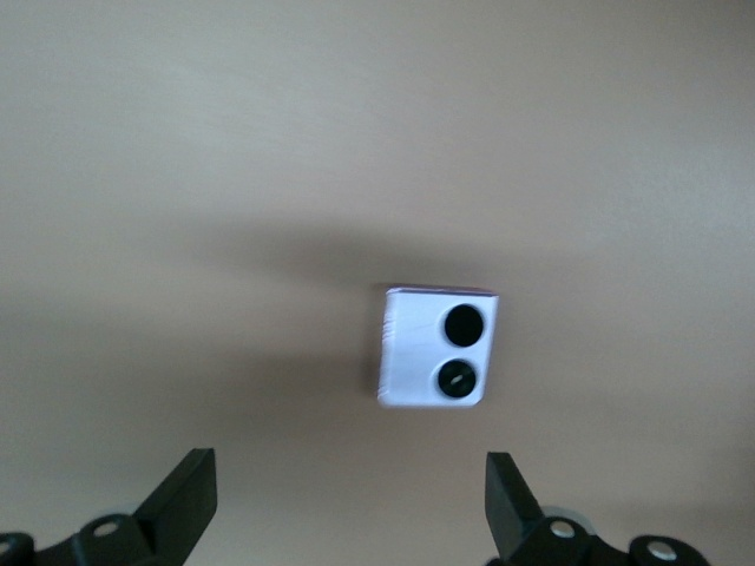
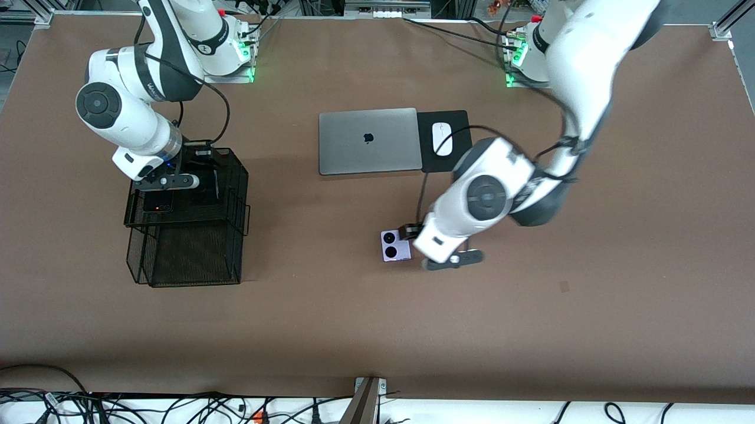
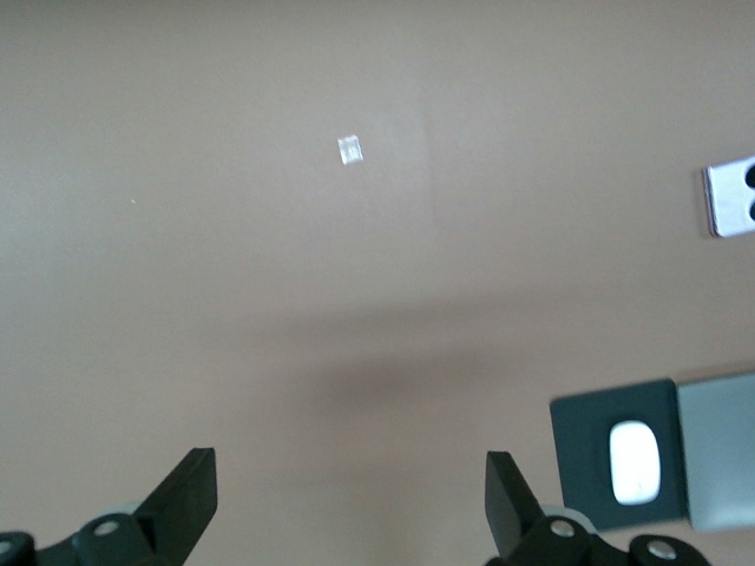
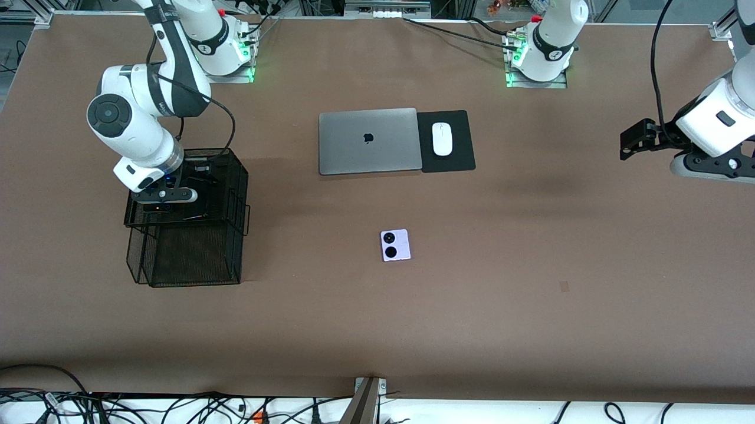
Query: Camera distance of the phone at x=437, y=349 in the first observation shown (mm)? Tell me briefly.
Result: Close to 331 mm.
